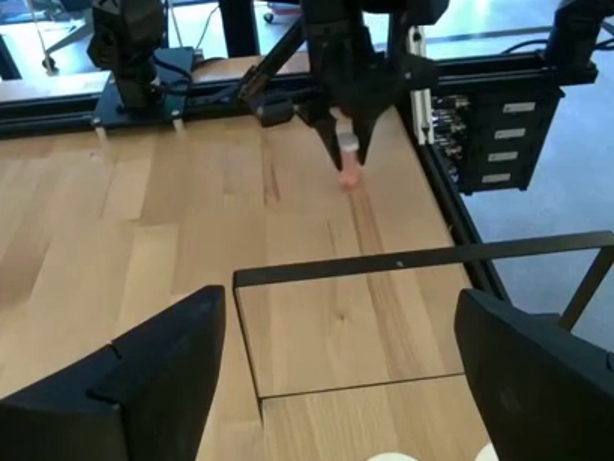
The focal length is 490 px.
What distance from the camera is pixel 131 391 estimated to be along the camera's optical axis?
62mm

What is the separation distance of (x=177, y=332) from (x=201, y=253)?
431 mm

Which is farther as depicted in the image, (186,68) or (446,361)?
(186,68)

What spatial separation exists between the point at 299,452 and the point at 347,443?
1.25 inches

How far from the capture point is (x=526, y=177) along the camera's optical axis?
79.3 cm

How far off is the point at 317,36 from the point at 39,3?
2599 millimetres

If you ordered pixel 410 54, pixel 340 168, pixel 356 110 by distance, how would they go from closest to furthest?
1. pixel 356 110
2. pixel 410 54
3. pixel 340 168

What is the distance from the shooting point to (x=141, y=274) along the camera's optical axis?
0.485m

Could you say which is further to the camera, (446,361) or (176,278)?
(176,278)

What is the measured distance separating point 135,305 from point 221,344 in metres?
0.388

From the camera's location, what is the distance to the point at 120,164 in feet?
2.022

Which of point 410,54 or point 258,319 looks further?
point 410,54

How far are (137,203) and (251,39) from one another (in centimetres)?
54.6

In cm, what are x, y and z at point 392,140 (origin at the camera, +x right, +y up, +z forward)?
(10.9, 11.6, 62.7)

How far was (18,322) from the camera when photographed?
0.450m

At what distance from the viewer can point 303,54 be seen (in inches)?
30.88

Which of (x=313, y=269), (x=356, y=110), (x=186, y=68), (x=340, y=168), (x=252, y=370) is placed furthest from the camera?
(x=186, y=68)

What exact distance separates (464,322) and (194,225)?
458 millimetres

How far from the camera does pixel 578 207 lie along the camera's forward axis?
1.668 m

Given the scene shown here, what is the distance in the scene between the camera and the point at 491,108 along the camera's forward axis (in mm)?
703

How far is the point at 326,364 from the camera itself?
0.407 metres

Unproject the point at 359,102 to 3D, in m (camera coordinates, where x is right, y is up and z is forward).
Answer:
(0.046, 0.112, 0.426)

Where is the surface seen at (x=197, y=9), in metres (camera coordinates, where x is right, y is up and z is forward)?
(-0.612, 1.229, 2.676)
